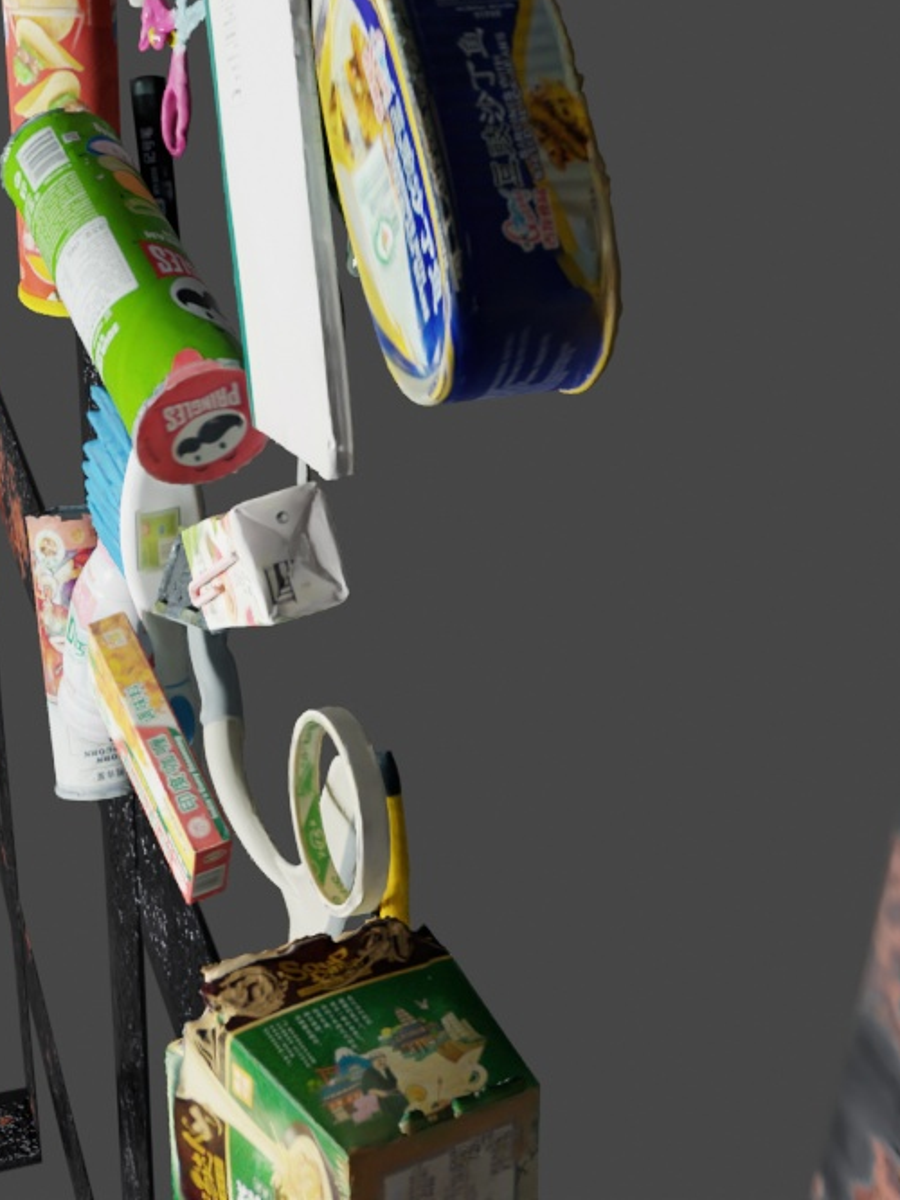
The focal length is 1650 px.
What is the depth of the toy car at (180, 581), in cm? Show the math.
Edge pixels: (185, 528), (188, 629)
Physical span across the line of sight ≈ 5.2 cm
Span in pixels = √((188 − 185)² + (629 − 528)²) = 101 px
Depth = focal length × physical span / span in pixels = 1650 × 5.2 / 101 = 85.0 cm
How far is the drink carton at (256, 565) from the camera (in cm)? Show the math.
Edge pixels: (187, 591), (338, 548)
Physical span across the line of sight ≈ 7.0 cm
Span in pixels = √((338 − 187)² + (591 − 548)²) = 157 px
Depth = focal length × physical span / span in pixels = 1650 × 7.0 / 157 = 73.6 cm
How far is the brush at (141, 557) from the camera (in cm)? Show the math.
Edge pixels: (98, 385), (197, 741)
Physical span across the line of sight ≈ 22.3 cm
Span in pixels = √((197 − 98)² + (741 − 385)²) = 370 px
Depth = focal length × physical span / span in pixels = 1650 × 22.3 / 370 = 99.4 cm
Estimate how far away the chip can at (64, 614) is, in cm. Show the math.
Edge pixels: (70, 516), (97, 802)
Physical span across the line of sight ≈ 21.6 cm
Span in pixels = √((97 − 70)² + (802 − 516)²) = 287 px
Depth = focal length × physical span / span in pixels = 1650 × 21.6 / 287 = 124.2 cm
